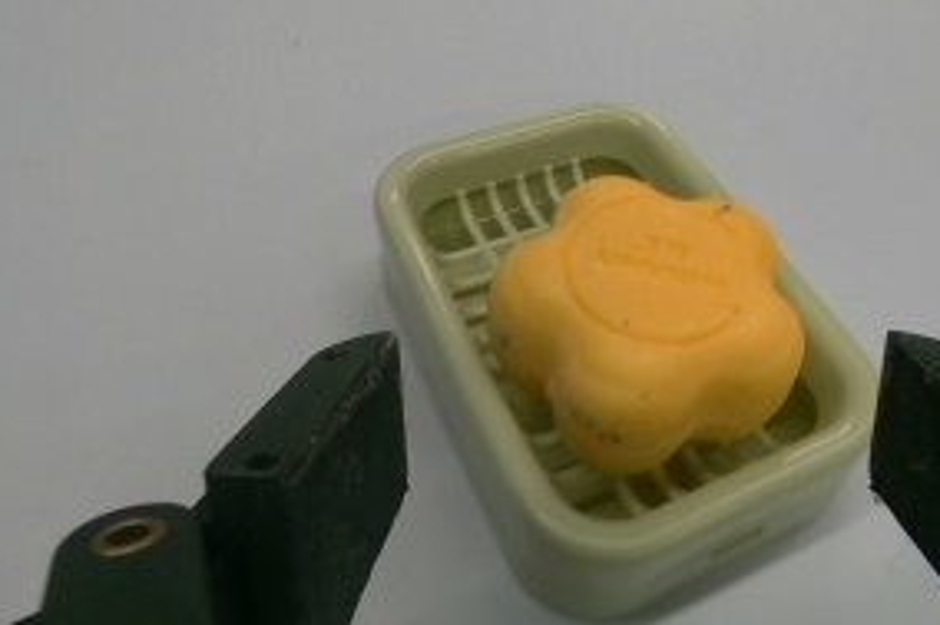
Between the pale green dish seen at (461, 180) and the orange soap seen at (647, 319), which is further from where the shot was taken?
The pale green dish.
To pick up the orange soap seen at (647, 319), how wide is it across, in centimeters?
6.3 cm.
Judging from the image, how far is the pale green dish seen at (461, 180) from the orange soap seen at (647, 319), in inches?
3.0 in.
